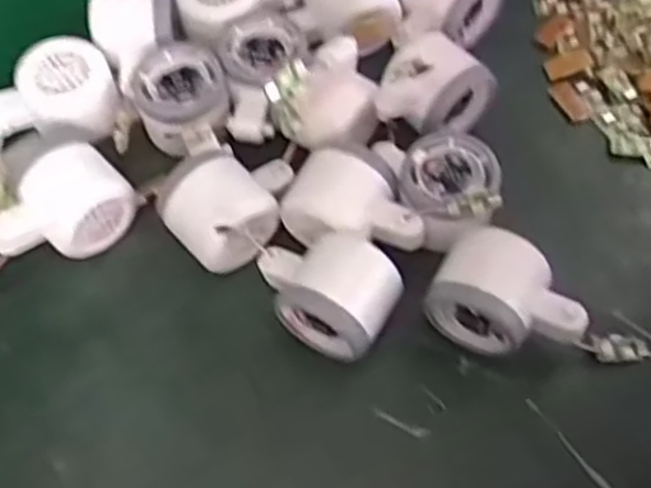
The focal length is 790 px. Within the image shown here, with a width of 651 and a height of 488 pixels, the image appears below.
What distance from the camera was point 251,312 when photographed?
484 millimetres

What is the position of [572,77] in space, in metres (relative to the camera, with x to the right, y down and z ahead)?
(0.174, -0.117, 0.560)

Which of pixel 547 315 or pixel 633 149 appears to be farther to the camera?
pixel 633 149

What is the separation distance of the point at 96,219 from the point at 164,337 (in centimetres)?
8.2

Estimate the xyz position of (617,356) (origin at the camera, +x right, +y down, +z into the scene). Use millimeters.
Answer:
(170, 65, 462)

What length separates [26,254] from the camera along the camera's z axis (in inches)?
18.85

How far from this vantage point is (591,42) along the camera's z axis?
567 millimetres

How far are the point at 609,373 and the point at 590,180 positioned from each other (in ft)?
0.444

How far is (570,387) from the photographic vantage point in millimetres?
456

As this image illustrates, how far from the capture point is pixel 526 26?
58.9 centimetres

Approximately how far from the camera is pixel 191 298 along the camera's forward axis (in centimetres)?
48.6

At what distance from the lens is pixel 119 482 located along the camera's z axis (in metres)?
0.441

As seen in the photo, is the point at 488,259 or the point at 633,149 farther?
the point at 633,149

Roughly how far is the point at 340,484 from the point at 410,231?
150 millimetres

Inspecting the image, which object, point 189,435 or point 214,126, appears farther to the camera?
point 214,126

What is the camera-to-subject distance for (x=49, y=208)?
470 mm

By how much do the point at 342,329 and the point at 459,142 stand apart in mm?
141

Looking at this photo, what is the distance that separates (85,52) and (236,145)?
114 millimetres

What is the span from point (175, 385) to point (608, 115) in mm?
341

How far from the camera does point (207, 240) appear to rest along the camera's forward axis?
460mm

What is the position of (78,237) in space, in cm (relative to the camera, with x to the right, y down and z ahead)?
(-14.9, -0.4, 47.6)
